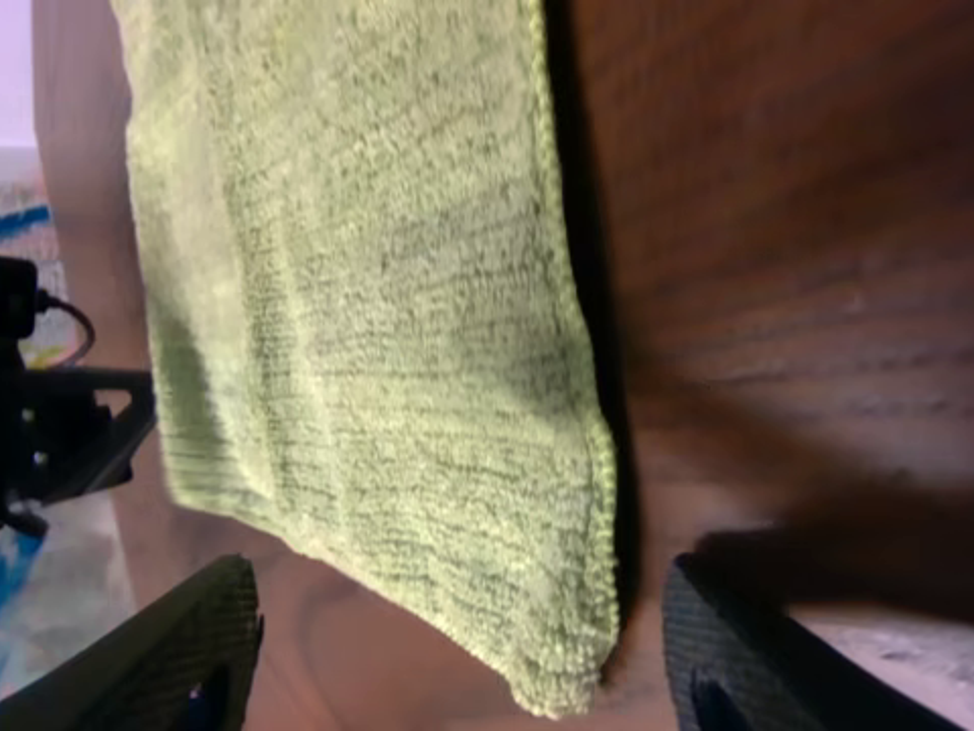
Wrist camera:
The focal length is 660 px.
* **the green cloth at (380, 425) left or right of hand:** Left.
* **depth reading for the green cloth at (380, 425):** 152 millimetres.
